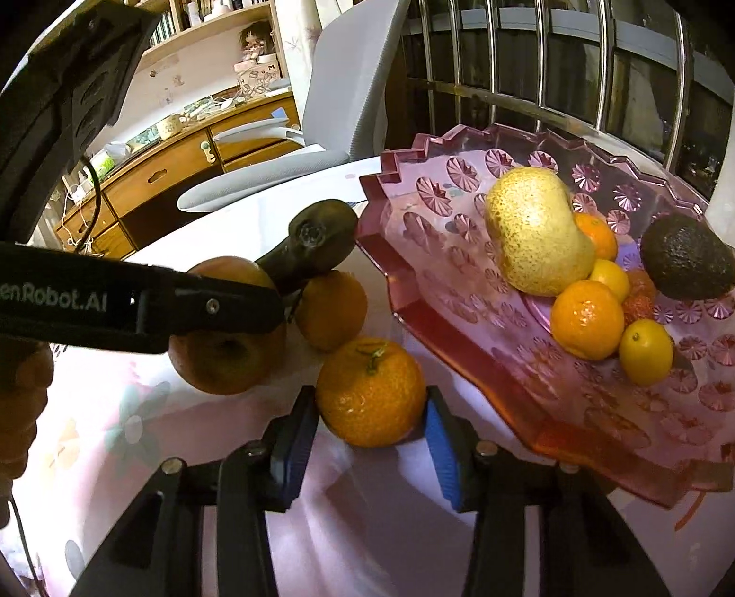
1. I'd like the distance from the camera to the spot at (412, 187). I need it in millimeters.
About 154 millimeters.
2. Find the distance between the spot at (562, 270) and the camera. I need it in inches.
4.6 inches, roughly.
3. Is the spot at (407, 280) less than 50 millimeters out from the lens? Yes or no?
No
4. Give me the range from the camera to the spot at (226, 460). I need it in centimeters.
Its depth is about 6.4 centimeters.
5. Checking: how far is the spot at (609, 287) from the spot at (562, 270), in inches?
Roughly 1.1 inches.
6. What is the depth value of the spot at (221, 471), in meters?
Maybe 0.059 meters.
